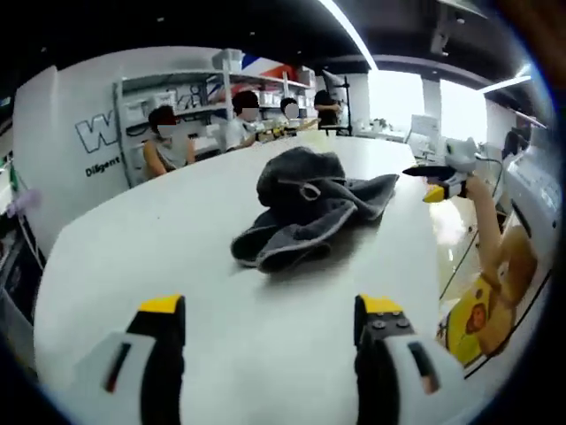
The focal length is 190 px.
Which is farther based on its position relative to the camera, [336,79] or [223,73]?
[223,73]

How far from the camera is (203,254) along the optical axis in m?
0.30

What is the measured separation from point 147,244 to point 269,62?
217.92 inches

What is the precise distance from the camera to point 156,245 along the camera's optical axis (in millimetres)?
325

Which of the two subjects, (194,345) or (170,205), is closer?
(194,345)

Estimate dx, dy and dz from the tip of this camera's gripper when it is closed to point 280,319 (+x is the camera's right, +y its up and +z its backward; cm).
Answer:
(0.6, -6.9, -6.2)

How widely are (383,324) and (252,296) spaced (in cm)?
18.0

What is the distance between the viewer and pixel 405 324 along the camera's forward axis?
0.06 metres

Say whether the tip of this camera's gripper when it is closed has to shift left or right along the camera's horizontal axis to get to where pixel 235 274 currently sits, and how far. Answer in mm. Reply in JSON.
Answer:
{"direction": "left", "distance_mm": 58}

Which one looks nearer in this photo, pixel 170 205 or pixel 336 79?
pixel 170 205

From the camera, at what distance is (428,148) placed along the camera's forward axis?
12.300 ft

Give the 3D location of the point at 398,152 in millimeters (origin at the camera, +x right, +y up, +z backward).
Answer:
(835, 415, -1048)

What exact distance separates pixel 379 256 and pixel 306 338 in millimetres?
173

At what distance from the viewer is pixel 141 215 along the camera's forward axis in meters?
0.47

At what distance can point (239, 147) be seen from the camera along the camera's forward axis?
1.75 m

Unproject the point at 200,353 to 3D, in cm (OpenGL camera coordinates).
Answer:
(-8.3, -15.0, -14.4)

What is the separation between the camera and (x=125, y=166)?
6.978 ft

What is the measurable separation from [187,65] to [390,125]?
16.846ft

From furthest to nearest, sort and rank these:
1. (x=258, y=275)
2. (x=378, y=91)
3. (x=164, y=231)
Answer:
(x=378, y=91) → (x=164, y=231) → (x=258, y=275)

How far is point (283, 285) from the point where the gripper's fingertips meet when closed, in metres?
0.12

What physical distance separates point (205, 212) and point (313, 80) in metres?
6.07

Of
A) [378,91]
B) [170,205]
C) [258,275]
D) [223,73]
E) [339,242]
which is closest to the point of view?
[258,275]

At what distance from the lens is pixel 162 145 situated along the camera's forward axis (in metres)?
1.35

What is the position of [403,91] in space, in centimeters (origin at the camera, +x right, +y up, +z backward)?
(387.1, 372.2, -382.7)

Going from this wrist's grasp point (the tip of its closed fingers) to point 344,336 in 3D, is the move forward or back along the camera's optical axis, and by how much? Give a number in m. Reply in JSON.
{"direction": "forward", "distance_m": 0.031}

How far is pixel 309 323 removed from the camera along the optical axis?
0.581 ft

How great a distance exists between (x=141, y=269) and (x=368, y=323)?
0.35 metres
